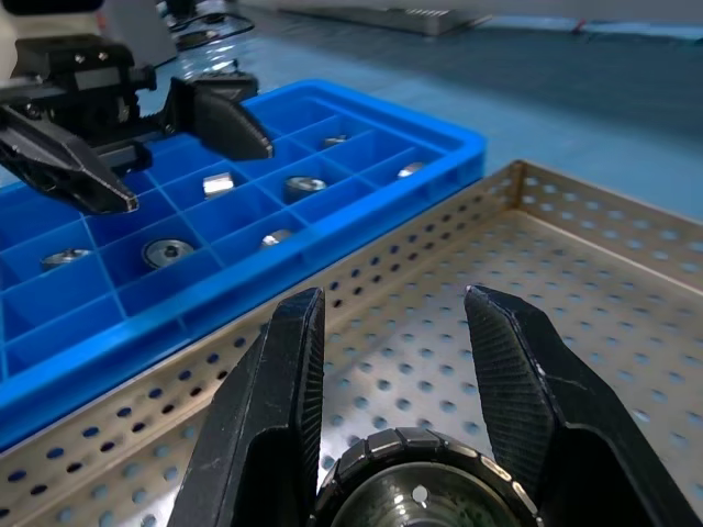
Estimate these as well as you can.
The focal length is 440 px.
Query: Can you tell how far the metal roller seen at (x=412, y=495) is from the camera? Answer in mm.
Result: 65 mm.
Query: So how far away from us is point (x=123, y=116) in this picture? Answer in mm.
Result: 197 mm.
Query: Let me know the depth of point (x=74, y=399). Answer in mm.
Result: 183 mm.
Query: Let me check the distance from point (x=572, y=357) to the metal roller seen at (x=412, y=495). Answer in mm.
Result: 33 mm.
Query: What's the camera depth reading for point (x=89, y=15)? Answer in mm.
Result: 183 mm.
